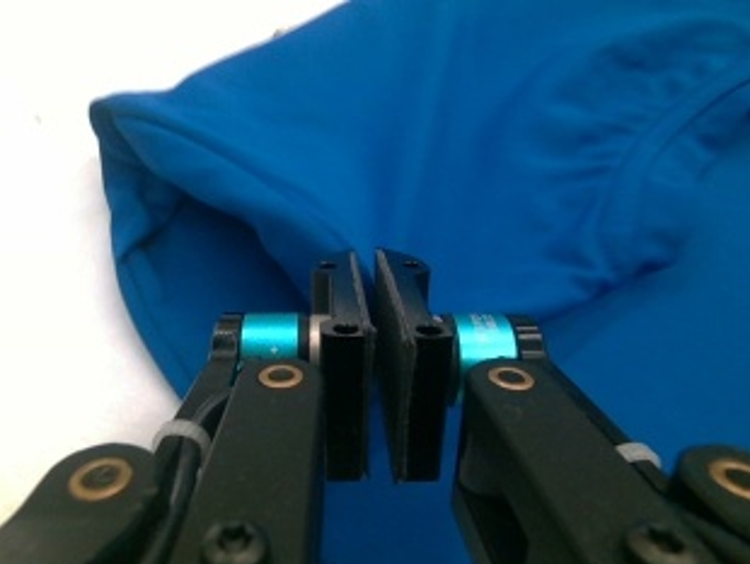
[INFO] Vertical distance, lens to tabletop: 13.1 centimeters
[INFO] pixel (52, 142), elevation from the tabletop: 0.0 centimeters
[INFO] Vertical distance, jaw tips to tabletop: 3.3 centimeters
